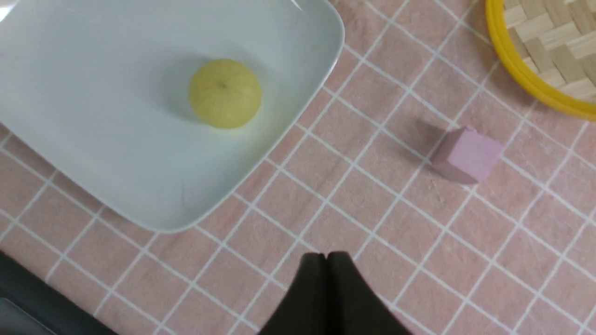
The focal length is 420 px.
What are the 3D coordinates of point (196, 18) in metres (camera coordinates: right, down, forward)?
(-0.094, -0.134, 0.362)

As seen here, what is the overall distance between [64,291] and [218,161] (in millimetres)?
166

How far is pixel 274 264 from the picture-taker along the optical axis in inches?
14.09

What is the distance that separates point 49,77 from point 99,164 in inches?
3.23

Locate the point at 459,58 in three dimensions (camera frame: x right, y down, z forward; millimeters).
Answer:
(134, -102, 372)

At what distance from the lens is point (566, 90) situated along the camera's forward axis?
35.5 centimetres

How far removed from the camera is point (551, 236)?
1.197 ft

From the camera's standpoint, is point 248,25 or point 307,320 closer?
point 307,320

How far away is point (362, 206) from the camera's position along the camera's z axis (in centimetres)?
36.2

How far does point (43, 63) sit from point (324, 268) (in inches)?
13.66

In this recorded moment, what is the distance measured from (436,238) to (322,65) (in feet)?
0.575

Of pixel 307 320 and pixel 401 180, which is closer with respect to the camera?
pixel 307 320

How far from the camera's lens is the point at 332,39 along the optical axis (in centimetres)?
34.6

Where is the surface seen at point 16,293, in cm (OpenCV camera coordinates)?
(-23.3, 9.6, 33.9)

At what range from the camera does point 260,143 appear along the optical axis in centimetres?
35.4

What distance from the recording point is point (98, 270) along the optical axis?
0.354 meters

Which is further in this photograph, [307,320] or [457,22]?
[457,22]

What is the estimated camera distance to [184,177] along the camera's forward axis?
354 millimetres

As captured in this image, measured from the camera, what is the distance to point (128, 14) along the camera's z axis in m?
0.358

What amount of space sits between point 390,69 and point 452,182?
0.368ft
